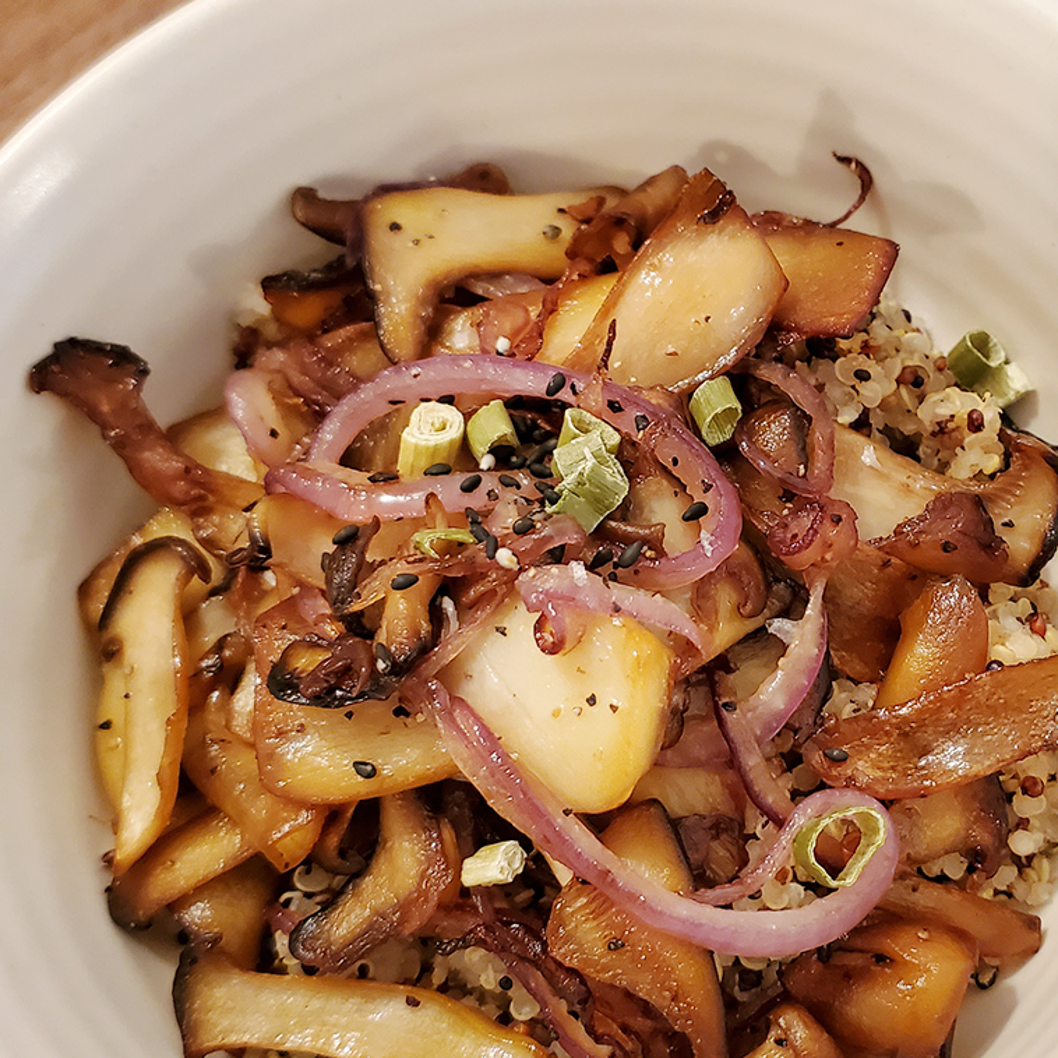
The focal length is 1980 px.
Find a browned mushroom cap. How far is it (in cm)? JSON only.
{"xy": [363, 1033], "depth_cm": 23.5}
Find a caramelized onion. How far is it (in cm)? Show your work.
Location: (641, 888)
Opposite edges: (450, 748), (864, 917)
Apparent span = sqrt((864 - 450)^2 + (917 - 748)^2) = 447 px
Physical span: about 5.1 cm
Distance = focal length * physical span / apparent span = 1980 * 5.1 / 447 = 22.6 cm
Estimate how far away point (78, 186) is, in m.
0.241
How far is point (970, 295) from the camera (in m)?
0.265
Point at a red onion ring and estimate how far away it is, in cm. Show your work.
Location: (510, 383)
Opposite edges: (317, 427), (732, 485)
Apparent span = sqrt((732 - 317)^2 + (485 - 427)^2) = 419 px
Physical span: about 5.0 cm
Distance = focal length * physical span / apparent span = 1980 * 5.0 / 419 = 23.6 cm
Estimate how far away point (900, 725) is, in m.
0.231
